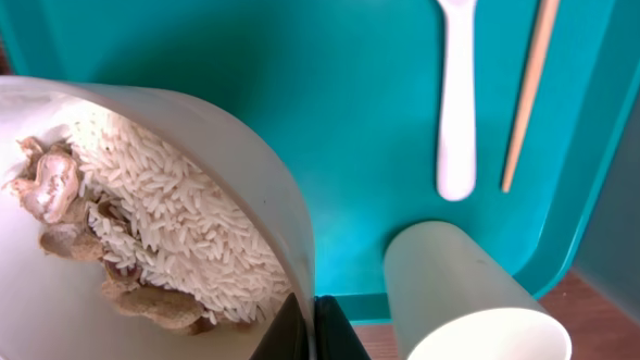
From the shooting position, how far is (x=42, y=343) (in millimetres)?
117

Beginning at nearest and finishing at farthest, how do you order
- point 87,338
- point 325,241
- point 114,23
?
point 87,338 < point 114,23 < point 325,241

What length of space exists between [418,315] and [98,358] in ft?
0.43

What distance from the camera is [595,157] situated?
0.20 meters

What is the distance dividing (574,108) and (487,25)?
72 mm

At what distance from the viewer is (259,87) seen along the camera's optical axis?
0.594ft

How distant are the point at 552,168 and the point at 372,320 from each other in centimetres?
14.8

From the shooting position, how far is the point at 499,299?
0.491 ft

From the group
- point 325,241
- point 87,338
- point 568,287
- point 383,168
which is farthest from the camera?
point 568,287

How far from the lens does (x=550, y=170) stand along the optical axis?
21.3 cm

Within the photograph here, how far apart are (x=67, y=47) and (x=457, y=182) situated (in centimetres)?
21.4

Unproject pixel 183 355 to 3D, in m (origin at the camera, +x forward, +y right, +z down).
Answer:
(0.131, -0.052, 0.067)

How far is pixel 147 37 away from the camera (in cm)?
16.8

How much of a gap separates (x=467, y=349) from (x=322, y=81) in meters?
0.14

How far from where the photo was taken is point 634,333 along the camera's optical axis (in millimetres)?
284

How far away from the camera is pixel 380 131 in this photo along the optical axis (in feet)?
0.64

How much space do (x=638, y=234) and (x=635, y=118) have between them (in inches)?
2.37

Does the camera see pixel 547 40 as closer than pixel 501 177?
Yes

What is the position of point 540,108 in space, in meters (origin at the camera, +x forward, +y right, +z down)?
(0.195, 0.121, -0.039)

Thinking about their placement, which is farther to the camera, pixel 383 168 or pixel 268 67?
pixel 383 168

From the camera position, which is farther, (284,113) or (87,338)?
(284,113)

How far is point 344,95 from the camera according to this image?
18.5cm

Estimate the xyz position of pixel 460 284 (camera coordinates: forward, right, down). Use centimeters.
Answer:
(16.2, 6.4, 4.8)
